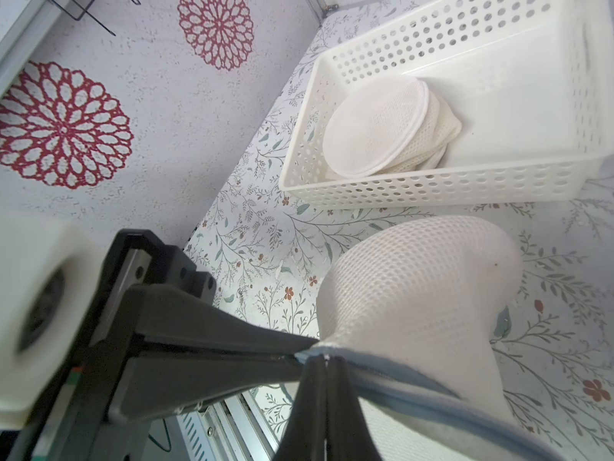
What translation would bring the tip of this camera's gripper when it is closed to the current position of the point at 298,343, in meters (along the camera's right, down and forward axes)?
(-0.011, 0.001, 0.028)

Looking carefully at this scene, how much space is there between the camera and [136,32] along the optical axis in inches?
20.58

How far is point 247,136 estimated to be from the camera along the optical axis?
0.732m

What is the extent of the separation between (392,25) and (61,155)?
2.073 feet

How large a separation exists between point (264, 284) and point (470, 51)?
45.7 cm

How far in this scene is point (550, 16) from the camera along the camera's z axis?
0.289 m

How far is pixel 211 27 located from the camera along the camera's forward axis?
592mm

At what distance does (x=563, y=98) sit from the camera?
25.9 cm

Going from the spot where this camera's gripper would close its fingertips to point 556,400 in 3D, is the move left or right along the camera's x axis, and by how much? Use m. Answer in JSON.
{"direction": "right", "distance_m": 0.192}

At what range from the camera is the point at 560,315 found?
0.207 m

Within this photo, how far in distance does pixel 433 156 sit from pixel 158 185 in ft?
2.009

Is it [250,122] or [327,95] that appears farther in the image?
[250,122]

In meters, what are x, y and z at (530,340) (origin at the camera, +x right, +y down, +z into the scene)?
(0.197, 0.091, 0.214)

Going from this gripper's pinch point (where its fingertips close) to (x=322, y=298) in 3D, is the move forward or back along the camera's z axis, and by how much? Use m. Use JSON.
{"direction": "forward", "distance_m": 0.045}

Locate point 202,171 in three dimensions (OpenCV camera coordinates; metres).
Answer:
(-0.270, -0.145, 0.694)

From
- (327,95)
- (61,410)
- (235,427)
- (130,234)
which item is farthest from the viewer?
(327,95)

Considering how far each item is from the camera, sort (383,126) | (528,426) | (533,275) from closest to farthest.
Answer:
(528,426)
(533,275)
(383,126)

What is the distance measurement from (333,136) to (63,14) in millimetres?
499

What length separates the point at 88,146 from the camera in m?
0.544

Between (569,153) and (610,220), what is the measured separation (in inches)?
2.85

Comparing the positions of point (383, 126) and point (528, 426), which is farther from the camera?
point (383, 126)

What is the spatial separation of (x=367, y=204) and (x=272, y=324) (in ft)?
0.722

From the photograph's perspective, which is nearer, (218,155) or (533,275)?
(533,275)

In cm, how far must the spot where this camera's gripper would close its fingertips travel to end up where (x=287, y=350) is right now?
2.9

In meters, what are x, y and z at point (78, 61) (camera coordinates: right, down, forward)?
(-0.410, -0.285, 0.492)

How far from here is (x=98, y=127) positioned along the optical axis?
54.3 cm

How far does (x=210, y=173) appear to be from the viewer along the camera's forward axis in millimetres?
708
